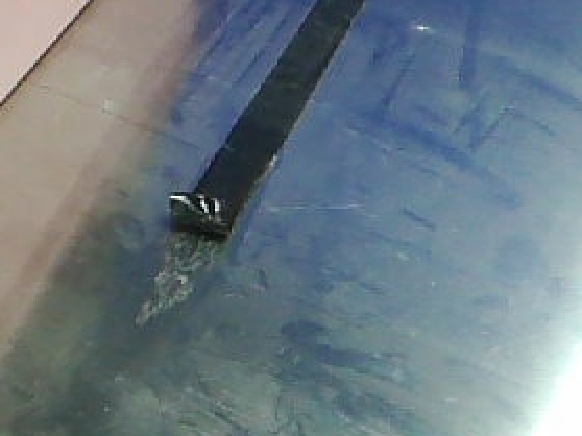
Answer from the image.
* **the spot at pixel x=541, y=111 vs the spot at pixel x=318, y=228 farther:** spot at pixel x=541, y=111
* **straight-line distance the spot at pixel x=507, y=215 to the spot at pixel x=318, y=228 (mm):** 60
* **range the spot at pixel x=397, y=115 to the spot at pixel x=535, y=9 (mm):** 95
